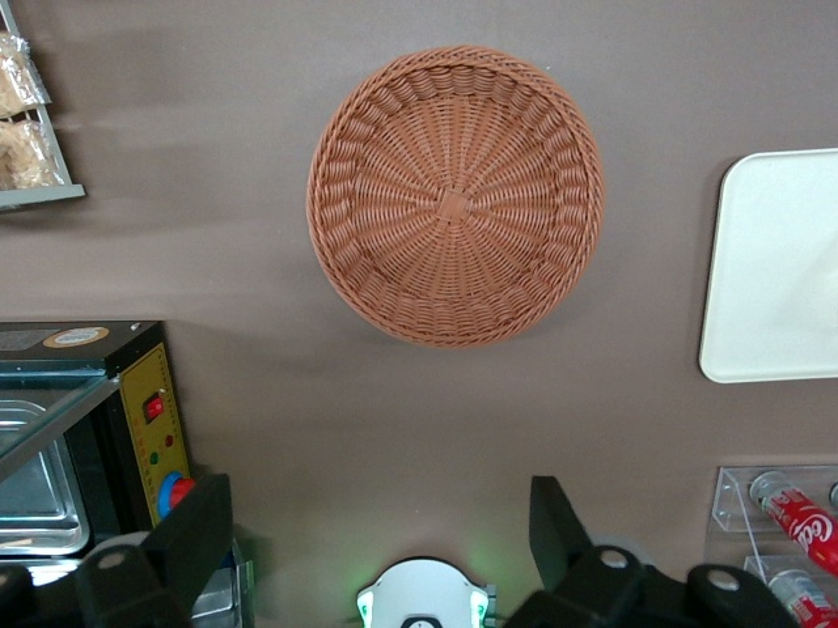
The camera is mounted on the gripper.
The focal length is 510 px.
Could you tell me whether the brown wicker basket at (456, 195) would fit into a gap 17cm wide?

no

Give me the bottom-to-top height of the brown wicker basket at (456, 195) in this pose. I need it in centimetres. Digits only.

6.0

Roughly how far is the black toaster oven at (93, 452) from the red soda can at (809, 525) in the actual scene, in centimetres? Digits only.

77.5

